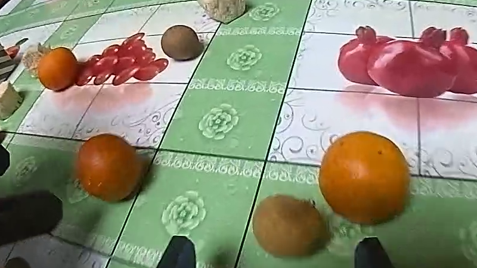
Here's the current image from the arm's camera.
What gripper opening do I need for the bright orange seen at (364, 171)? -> 1.3 in
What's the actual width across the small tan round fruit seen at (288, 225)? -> 1.0 in
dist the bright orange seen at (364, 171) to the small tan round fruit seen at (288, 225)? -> 1.3 in
